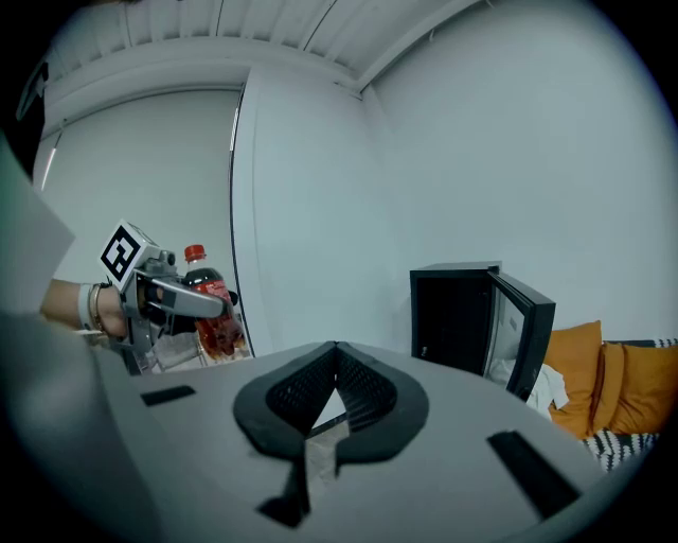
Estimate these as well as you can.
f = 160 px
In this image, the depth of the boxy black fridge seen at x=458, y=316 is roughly 0.81 meters.
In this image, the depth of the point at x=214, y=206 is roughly 0.73 meters.
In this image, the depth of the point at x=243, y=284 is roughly 0.66 meters.
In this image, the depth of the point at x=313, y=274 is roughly 0.86 meters.
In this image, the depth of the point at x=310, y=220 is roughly 0.86 meters.
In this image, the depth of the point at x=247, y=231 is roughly 0.68 meters.
